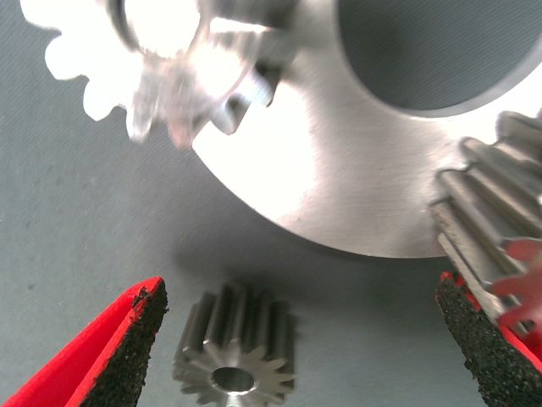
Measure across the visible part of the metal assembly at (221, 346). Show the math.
True size ≈ 3.7 cm
Edges: (179, 346), (292, 346)
Apparent size = 292 - 179 = 113 px
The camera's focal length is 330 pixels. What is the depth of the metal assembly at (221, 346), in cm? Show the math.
Distance = focal length × true size / apparent size = 330 × 3.7 / 113 = 10.8 cm
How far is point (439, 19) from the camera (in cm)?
7.4
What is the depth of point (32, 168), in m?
0.101
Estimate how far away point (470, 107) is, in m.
0.080
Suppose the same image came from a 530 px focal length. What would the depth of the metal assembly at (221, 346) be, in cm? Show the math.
Distance = focal length × true size / apparent size = 530 × 3.7 / 113 = 17.4 cm
